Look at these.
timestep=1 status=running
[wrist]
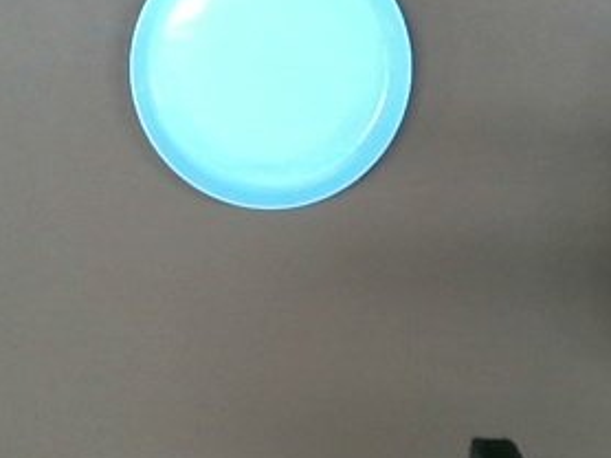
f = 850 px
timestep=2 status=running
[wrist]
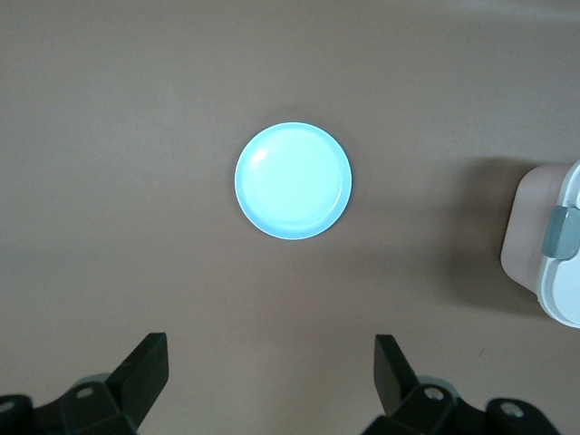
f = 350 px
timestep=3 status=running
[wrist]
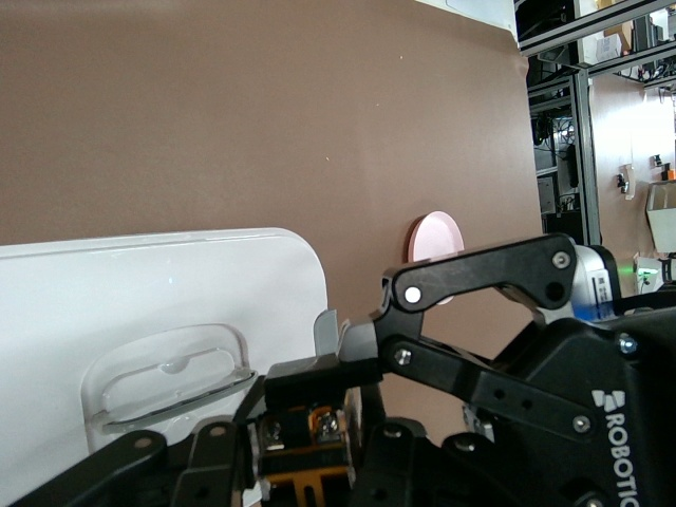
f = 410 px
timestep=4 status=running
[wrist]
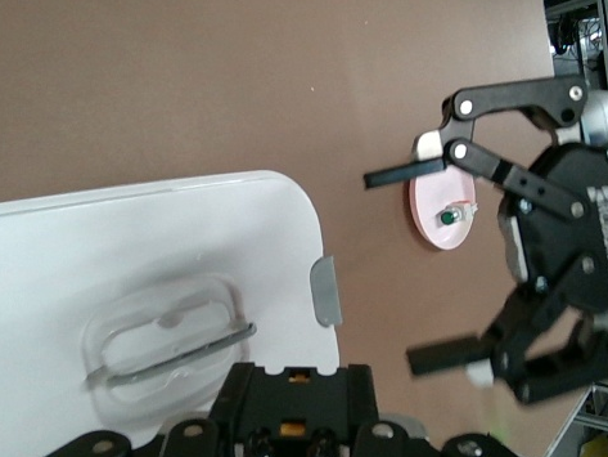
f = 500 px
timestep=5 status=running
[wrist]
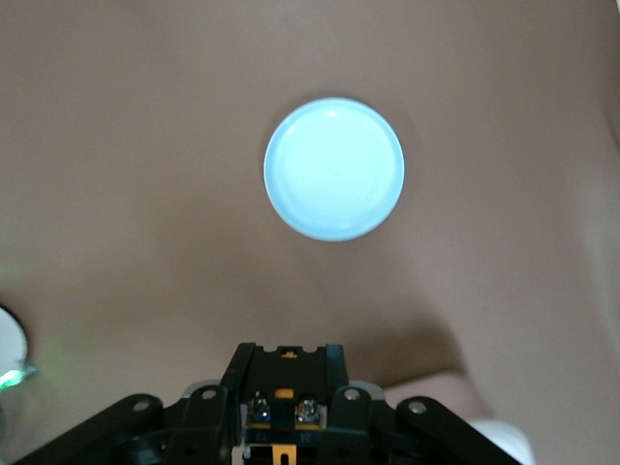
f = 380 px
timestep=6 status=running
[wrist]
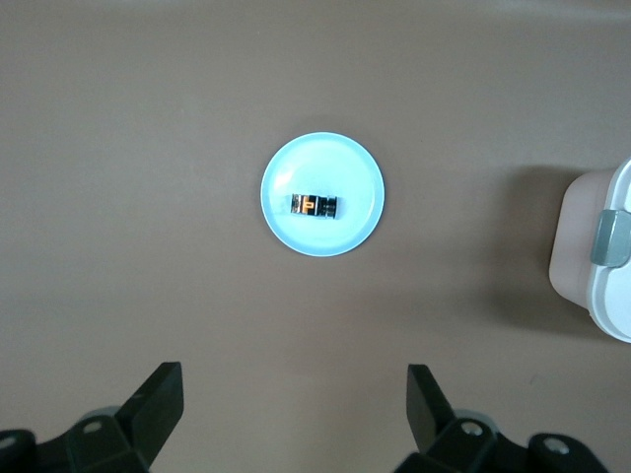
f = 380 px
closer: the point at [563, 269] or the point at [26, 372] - the point at [563, 269]
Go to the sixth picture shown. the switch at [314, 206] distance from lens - 561 mm
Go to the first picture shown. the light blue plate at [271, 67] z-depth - 569 mm
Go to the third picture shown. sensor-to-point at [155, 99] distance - 446 mm
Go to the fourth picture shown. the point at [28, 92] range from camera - 445 mm
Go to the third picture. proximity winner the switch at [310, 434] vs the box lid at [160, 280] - the switch
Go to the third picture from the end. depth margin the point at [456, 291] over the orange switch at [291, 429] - 768 mm
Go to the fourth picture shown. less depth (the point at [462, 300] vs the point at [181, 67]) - the point at [181, 67]
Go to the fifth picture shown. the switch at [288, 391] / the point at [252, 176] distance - 429 mm
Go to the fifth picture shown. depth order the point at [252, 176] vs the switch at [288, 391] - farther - the point at [252, 176]
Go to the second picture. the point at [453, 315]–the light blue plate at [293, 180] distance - 367 mm
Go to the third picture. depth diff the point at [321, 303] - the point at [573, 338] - 286 mm
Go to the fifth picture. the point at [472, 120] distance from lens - 493 mm
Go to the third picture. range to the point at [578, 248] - 149 mm
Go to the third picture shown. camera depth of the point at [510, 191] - 1080 mm
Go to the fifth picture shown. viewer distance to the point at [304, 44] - 472 mm
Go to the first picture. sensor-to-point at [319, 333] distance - 618 mm
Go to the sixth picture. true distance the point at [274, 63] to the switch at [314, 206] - 228 mm
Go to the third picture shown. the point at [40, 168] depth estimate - 373 mm
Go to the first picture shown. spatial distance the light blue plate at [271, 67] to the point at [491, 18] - 153 mm
